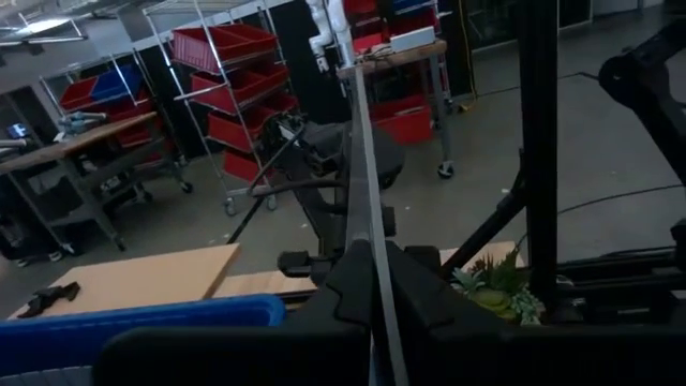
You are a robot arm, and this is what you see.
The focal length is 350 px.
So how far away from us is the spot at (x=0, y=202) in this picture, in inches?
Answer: 113.0in
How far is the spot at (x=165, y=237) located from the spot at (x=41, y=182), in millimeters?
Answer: 1161mm
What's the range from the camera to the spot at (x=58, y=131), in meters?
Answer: 3.403m
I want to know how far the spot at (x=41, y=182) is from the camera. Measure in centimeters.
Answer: 294.0cm
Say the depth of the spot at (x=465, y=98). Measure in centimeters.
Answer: 411.8cm
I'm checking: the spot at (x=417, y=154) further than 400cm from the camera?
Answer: no
